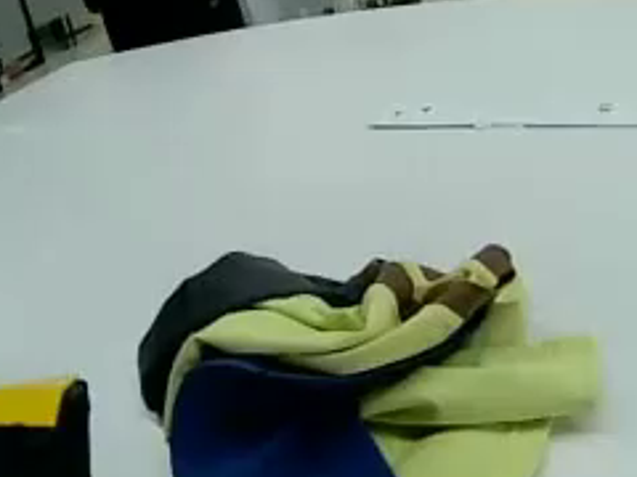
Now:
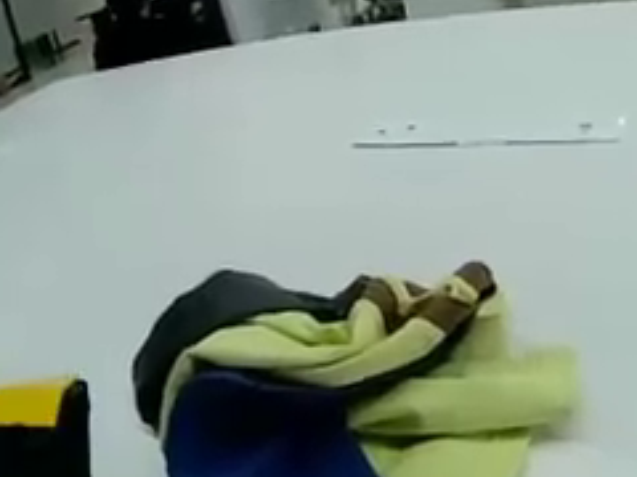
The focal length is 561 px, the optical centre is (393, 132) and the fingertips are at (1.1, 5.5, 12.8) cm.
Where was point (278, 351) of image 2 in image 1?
[288, 337]
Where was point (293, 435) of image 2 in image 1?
[302, 425]
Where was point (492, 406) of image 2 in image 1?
[510, 396]
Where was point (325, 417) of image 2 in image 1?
[336, 406]
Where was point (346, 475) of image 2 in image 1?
[358, 467]
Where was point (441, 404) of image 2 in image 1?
[458, 393]
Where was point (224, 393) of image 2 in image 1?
[231, 380]
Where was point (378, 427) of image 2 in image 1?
[391, 418]
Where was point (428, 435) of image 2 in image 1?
[444, 427]
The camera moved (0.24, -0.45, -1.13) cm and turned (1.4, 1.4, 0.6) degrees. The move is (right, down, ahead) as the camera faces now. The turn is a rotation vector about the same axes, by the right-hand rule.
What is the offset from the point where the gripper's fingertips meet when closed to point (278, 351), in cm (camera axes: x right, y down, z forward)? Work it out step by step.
Same point in image 1: (288, 337)
Lens distortion: too large to triangulate
Estimated depth ≈ 26.9 cm
Right of the camera ≈ -5.9 cm
Down from the camera ≈ 11.3 cm
From the fingertips = (right, down, depth) - fingertips = (-5.9, 11.3, 26.9) - (1.1, 5.5, 12.8) = (-7.0, 5.8, 14.1) cm
Would the fingertips close on that exact spot? no
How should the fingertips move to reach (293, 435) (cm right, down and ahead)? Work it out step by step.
Same point in image 1: (302, 425)
Lens distortion: too large to triangulate
Estimated depth ≈ 24.8 cm
Right of the camera ≈ -5.0 cm
Down from the camera ≈ 15.2 cm
From the fingertips = (right, down, depth) - fingertips = (-5.0, 15.2, 24.8) - (1.1, 5.5, 12.8) = (-6.1, 9.7, 12.0) cm
Would the fingertips close on that exact spot? no
